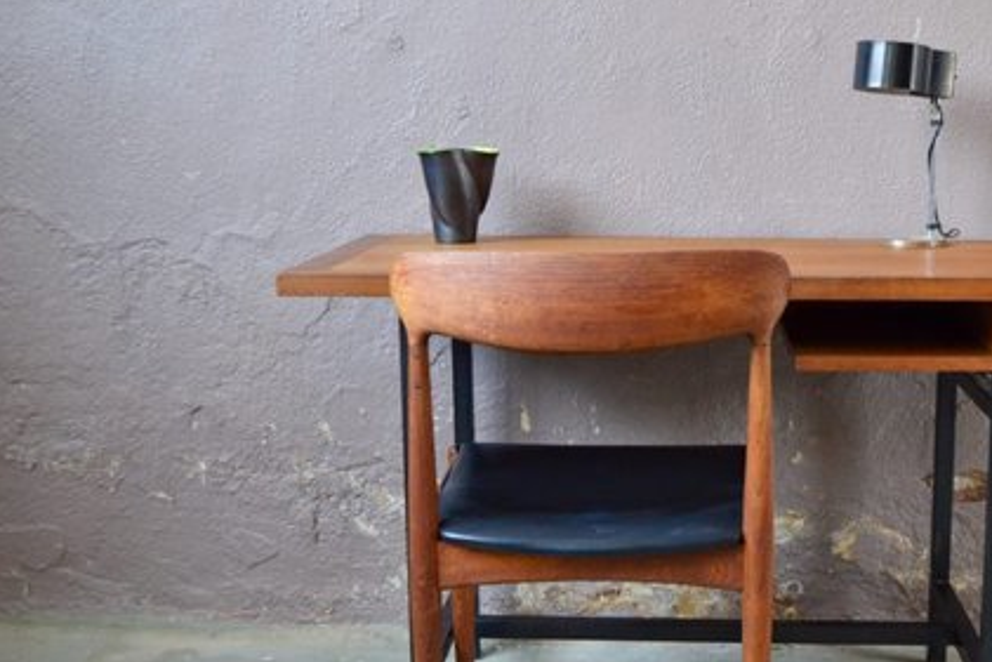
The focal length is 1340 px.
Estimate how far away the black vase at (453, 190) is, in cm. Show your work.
Edges: (458, 147), (458, 245)
Real span ≈ 16.4 cm
Span in pixels = 245 − 147 = 98 px
Distance = focal length × real span ÷ span in pixels = 1340 × 16.4 ÷ 98 = 224.2 cm
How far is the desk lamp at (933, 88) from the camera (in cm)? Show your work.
Edges: (903, 40), (906, 247)
Real span ≈ 35.0 cm
Span in pixels = √((906 − 903)² + (247 − 40)²) = 207 px
Distance = focal length × real span ÷ span in pixels = 1340 × 35.0 ÷ 207 = 226.6 cm
